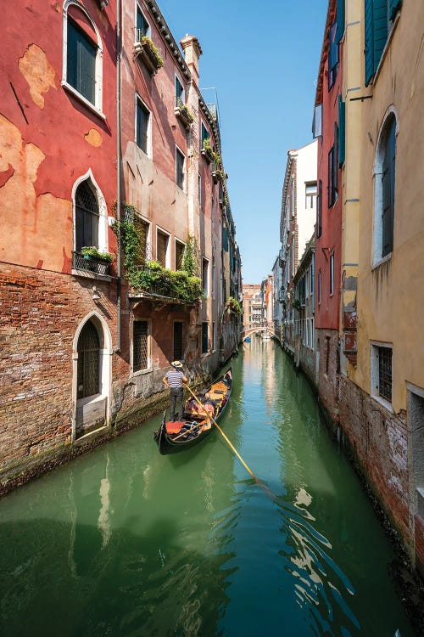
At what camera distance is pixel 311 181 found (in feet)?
67.3

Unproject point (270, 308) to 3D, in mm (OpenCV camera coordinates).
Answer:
(10793, -1786, 63594)

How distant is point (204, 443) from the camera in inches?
271

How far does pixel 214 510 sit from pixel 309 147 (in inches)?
868

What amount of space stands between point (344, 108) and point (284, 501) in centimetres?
658

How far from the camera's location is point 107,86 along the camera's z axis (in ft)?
22.5

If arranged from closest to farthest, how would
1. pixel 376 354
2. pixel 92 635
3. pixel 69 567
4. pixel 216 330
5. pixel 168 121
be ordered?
pixel 92 635, pixel 69 567, pixel 376 354, pixel 168 121, pixel 216 330

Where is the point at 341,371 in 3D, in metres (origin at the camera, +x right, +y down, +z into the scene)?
(2.53, 1.04, 6.79)

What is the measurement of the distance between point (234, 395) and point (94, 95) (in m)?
9.21

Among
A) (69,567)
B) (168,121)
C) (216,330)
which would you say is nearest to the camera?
(69,567)

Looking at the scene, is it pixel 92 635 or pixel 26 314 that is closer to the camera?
pixel 92 635

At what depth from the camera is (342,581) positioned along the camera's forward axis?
10.7 feet

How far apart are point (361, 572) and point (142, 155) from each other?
8.54m

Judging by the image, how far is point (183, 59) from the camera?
10.4 m

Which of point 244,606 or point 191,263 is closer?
point 244,606

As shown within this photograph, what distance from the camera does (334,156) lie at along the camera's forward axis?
25.1ft

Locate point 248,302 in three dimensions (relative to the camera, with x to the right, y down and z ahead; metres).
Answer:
(7.65, -3.33, 73.75)

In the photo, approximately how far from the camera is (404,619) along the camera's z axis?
280 centimetres

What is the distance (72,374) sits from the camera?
569cm

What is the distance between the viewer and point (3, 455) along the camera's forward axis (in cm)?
439

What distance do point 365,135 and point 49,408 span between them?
21.1ft

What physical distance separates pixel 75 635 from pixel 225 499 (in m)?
2.51

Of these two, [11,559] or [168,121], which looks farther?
[168,121]
